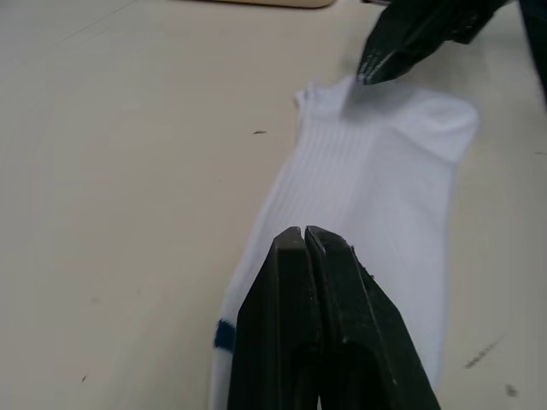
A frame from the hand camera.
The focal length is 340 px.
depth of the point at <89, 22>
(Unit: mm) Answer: About 372 mm
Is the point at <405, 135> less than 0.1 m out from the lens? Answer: Nope
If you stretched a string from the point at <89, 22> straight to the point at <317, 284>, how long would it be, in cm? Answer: About 43.0 cm
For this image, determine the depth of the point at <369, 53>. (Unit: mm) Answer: About 169 mm
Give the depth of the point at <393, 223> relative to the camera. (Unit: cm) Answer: About 14.9 cm
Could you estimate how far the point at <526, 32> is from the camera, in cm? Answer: About 28.4 cm
